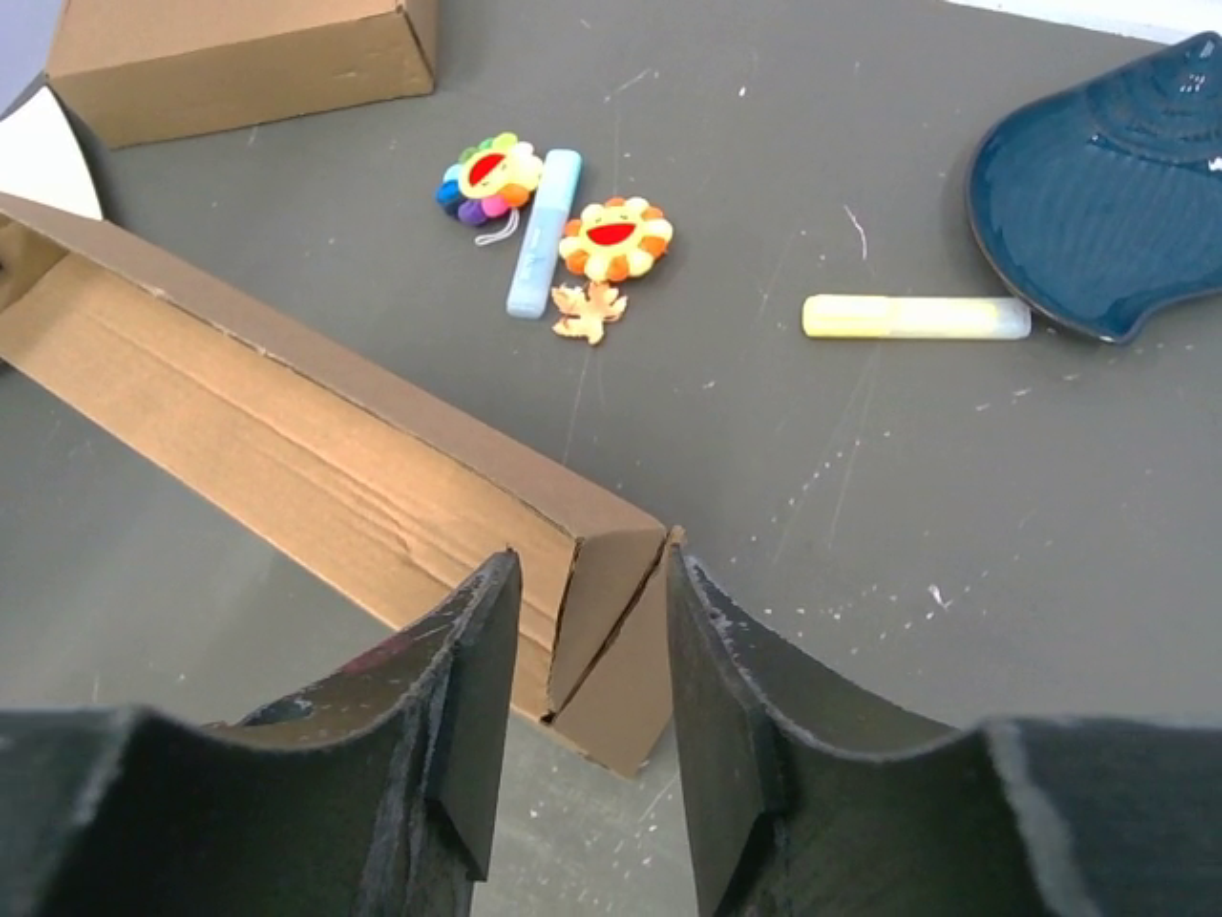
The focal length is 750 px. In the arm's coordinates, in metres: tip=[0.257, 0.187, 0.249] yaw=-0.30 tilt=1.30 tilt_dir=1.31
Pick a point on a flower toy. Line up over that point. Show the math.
Flower toy: pixel (493, 176)
Spot straight below the gripper: (668, 708)
Error right in the picture ≈ -0.099 m
Error up in the picture ≈ 0.321 m
Picture right, in the arm's axes = (cos(yaw), sin(yaw)) = (cos(-0.30), sin(-0.30)) = (0.955, -0.296)
Picture up, in the arm's axes = (-sin(yaw), cos(yaw)) = (0.296, 0.955)
Move = error right * picture right + error up * picture up = -0.099 * (0.955, -0.296) + 0.321 * (0.296, 0.955) = (0.000, 0.336) m
New position = tip + move = (0.257, 0.187) + (0.000, 0.336) = (0.257, 0.523) m
Length of the move = sqrt(0.000^2 + 0.336^2) = 0.336 m
Lined up already (within 0.02 m)? 0.336 >= 0.02, so no
